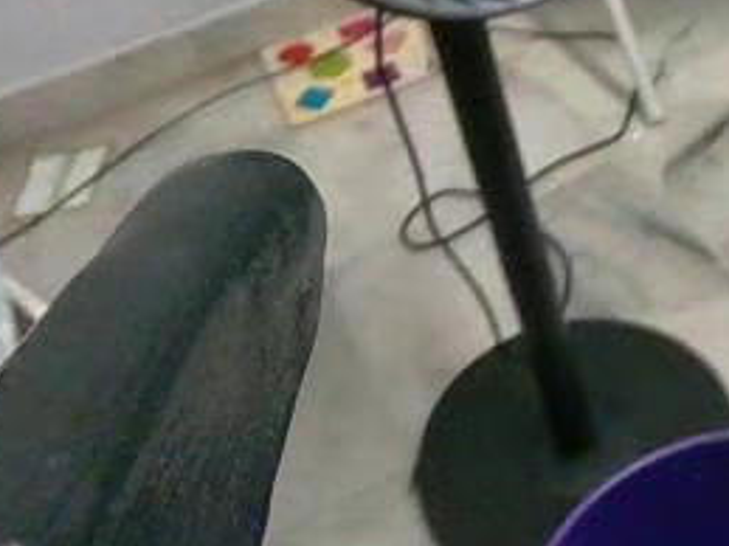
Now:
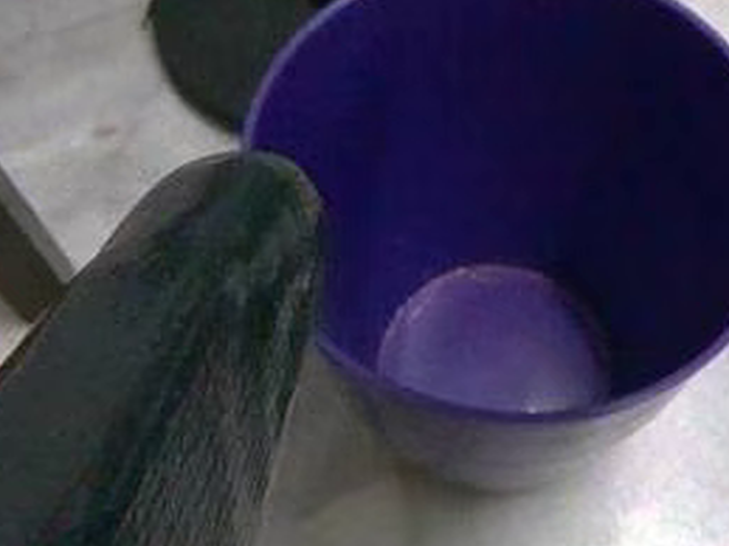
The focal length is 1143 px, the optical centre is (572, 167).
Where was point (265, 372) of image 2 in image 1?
on the gripper
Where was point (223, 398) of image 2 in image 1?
on the gripper
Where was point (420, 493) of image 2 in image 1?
out of view
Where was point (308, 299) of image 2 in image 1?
on the gripper
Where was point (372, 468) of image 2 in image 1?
out of view
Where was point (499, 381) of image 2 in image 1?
out of view
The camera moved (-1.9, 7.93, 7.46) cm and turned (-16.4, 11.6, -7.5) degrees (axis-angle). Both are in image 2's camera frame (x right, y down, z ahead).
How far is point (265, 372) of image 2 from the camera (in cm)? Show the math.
In image 1: it moves with the camera, so can't triangulate
Depth by eye: about 8.4 cm
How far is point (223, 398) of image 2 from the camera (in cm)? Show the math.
In image 1: it moves with the camera, so can't triangulate
Depth by eye: about 7.3 cm
